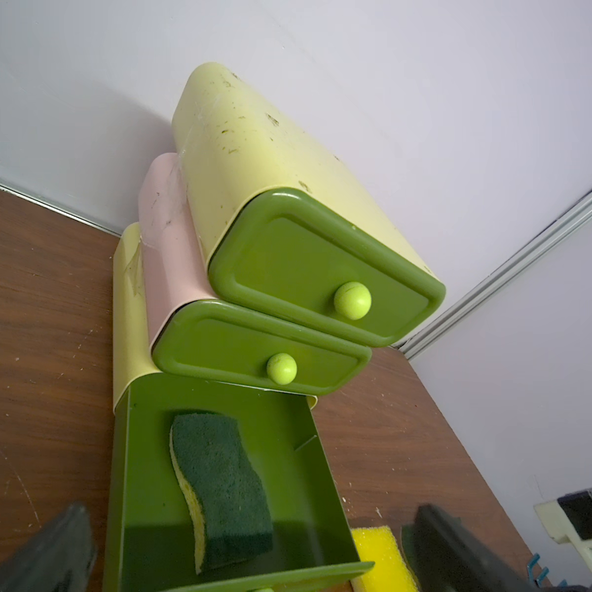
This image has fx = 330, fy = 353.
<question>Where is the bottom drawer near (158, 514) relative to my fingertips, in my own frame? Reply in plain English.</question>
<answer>6.6 centimetres left, 14.6 centimetres down and 9.4 centimetres forward to reach the bottom drawer near (158, 514).</answer>
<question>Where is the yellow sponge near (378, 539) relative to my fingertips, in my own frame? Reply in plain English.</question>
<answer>13.1 centimetres right, 25.1 centimetres down and 14.0 centimetres forward to reach the yellow sponge near (378, 539).</answer>
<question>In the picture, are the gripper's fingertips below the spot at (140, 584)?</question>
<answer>No.</answer>
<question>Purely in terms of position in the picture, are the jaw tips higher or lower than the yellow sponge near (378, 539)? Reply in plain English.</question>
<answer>The jaw tips are higher in the picture.</answer>
